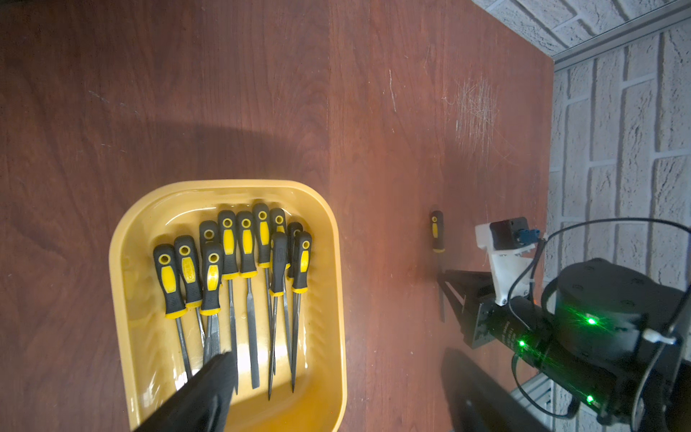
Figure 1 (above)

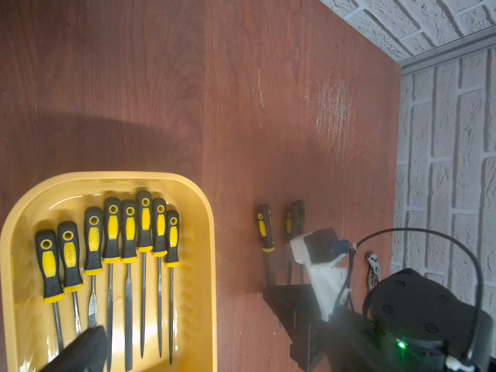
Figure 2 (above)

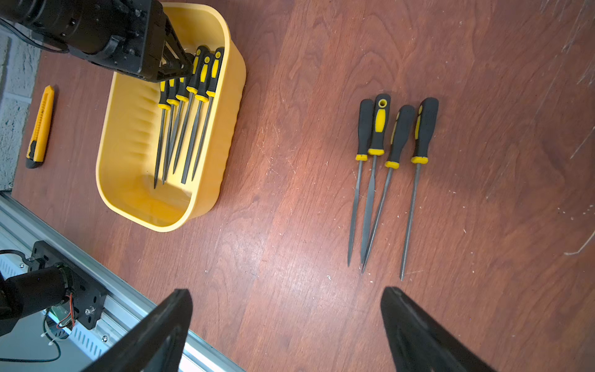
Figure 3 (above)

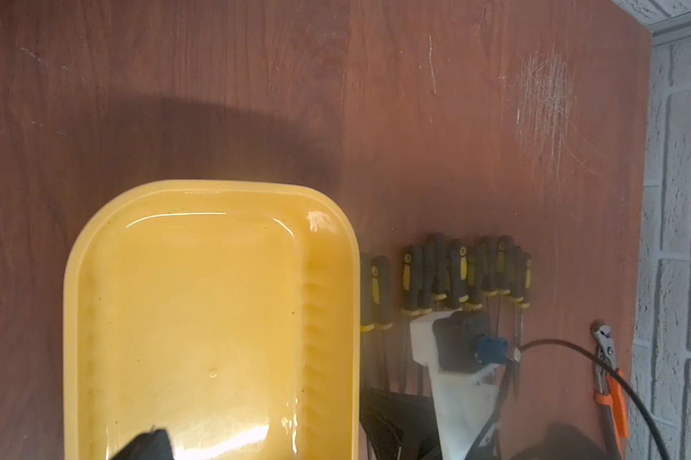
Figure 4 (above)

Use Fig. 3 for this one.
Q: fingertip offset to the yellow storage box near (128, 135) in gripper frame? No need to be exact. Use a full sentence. The fingertips will meet the yellow storage box near (128, 135) after a gripper-frame move of 230 mm left, 11 mm up and 231 mm forward.
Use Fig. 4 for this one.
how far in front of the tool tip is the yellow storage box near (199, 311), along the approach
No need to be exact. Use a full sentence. Only counting the approach direction, the yellow storage box near (199, 311) is forward of the fingertip plane by 156 mm.
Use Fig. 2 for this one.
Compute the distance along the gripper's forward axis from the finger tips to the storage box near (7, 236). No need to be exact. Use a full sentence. Moving straight along its axis, the tool tip reaches the level of the storage box near (7, 236) after 67 mm.
